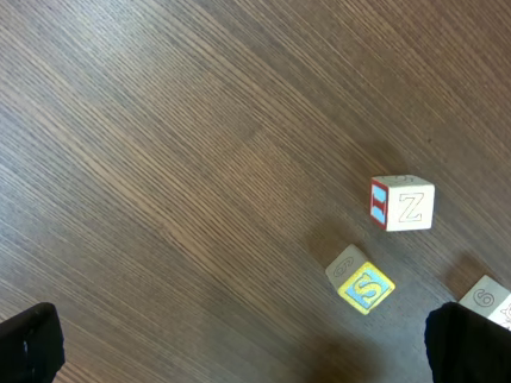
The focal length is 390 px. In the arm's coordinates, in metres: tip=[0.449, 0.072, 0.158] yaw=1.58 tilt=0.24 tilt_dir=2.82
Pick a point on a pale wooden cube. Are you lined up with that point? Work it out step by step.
Pale wooden cube: at (490, 300)
Going straight down, the gripper lands at: (230, 181)
Offset right in the image ≈ 0.186 m
Offset up in the image ≈ -0.085 m
Image right, in the arm's axes = (cos(yaw), sin(yaw)) = (cos(1.58), sin(1.58)) = (-0.009, 1.000)
Image up, in the arm's axes = (-sin(yaw), cos(yaw)) = (-1.000, -0.009)
Move = offset right * image right + offset up * image up = 0.186 * (-0.009, 1.000) + (-0.085) * (-1.000, -0.009) = (0.083, 0.187) m
New position = tip + move = (0.449, 0.072) + (0.083, 0.187) = (0.532, 0.259) m
Length of the move = sqrt(0.083^2 + 0.187^2) = 0.205 m
Lined up (within 0.02 m)? 0.205 >= 0.02, so no
